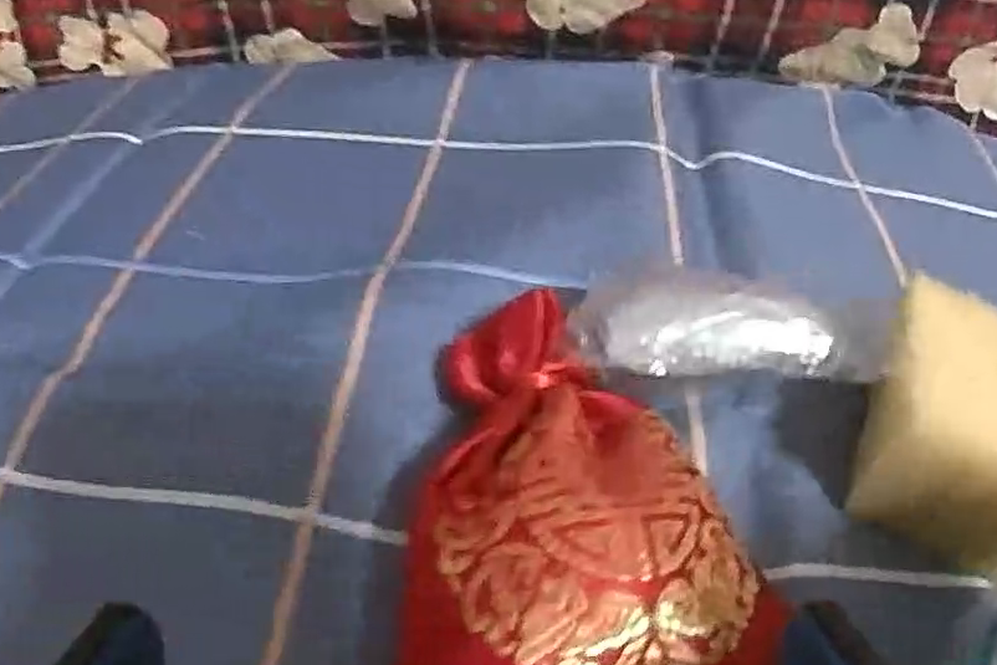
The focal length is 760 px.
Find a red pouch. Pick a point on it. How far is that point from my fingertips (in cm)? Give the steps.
Where the fingertips would meet: pixel (468, 593), depth: about 13.1 cm
Red pouch: pixel (591, 613), depth: about 11.5 cm
Forward = object depth - fingertip depth = 11.5 - 13.1 = -1.6 cm
Right of the fingertips: about 1.9 cm
Down from the fingertips: about 0.0 cm
Total distance = sqrt(forward^2 + right^2 + down^2) = sqrt((-1.6)^2 + 1.9^2 + 0.0^2) = 2.5 cm
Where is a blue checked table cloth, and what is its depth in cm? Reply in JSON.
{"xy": [128, 349], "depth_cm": 20.5}
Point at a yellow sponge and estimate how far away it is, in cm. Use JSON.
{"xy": [985, 439], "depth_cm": 13.5}
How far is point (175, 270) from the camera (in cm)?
23.1
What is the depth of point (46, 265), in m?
0.235
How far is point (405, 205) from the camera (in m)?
0.255
